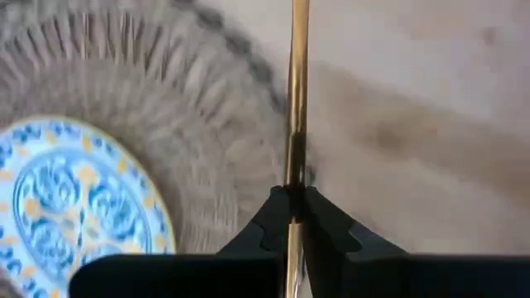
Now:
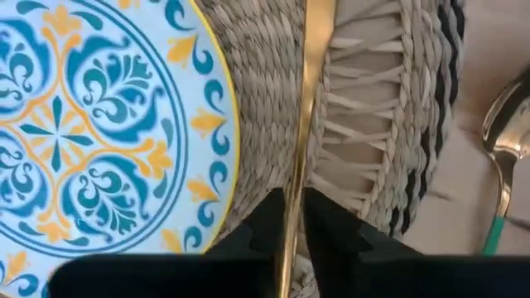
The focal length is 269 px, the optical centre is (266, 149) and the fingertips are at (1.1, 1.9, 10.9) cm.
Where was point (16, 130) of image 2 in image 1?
[59, 222]
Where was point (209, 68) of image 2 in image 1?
[162, 217]
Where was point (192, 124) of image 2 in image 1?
[154, 240]
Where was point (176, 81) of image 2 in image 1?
[147, 217]
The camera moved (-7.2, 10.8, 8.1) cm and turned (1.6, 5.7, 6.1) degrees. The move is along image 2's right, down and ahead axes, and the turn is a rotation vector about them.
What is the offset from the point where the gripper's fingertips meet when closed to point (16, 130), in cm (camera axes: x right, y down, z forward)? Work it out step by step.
Match in image 1: (59, 222)
Lens distortion: small
With the camera's turn undone = (59, 222) rotated by (-1.6, -5.7, -6.1) degrees = (21, 262)
Disparity in y = 262 - 130 = 132 px
Pixels from centre = 262 - 149 = 113 px
Depth = (focal length × move down - pixels from centre × move ahead) / disparity = (269 × 10.8 - 113 × 8.1) / 132 = (2905.2 - 915.3) / 132 = 1989.9 / 132 = 15.1 cm
Right of the camera ≈ -14.2 cm
Down from the camera ≈ -1.1 cm
From the fingertips = (right, down, depth) - fingertips = (-14.2, -1.1, 15.1) - (1.1, 1.9, 10.9) = (-15.3, -3.0, 4.2) cm
Between the fingers? no
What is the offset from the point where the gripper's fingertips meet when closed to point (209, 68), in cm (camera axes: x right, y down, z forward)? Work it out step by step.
Match in image 1: (162, 217)
Lens distortion: small
With the camera's turn undone = (162, 217) rotated by (-1.6, -5.7, -6.1) degrees = (138, 241)
Disparity in y = 241 - 68 = 173 px
Pixels from centre = 241 - 149 = 92 px
Depth = (focal length × move down - pixels from centre × move ahead) / disparity = (269 × 10.8 - 92 × 8.1) / 173 = (2905.2 - 745.2) / 173 = 2160 / 173 = 12.5 cm
Right of the camera = (x - centre x) × depth / focal length = (209 - 266) × 12.5 / 269 = -2.6 cm
Down from the camera = (y - centre y) × depth / focal length = (68 - 149) × 12.5 / 269 = -3.8 cm
From the fingertips = (right, down, depth) - fingertips = (-2.6, -3.8, 12.5) - (1.1, 1.9, 10.9) = (-3.7, -5.7, 1.6) cm
Between the fingers? no
